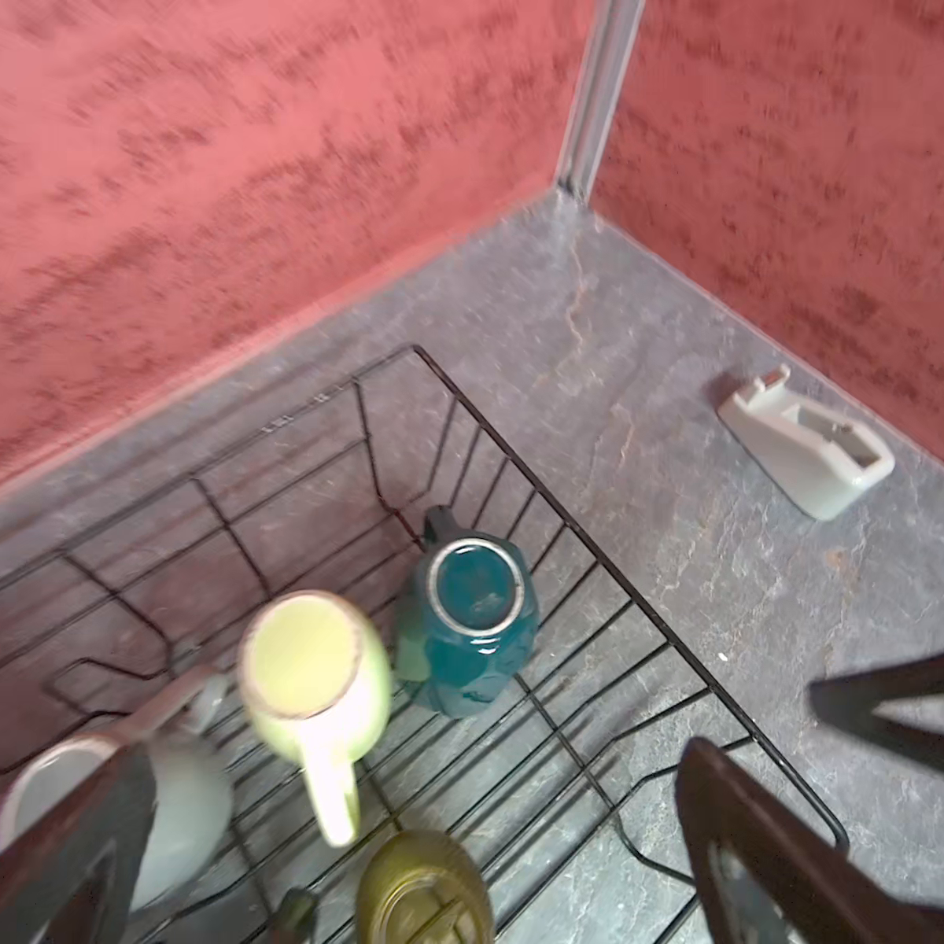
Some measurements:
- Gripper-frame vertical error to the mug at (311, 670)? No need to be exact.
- 103 millimeters down.
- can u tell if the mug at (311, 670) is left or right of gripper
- Left.
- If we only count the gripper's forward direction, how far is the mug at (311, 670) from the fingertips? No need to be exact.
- 119 millimeters.
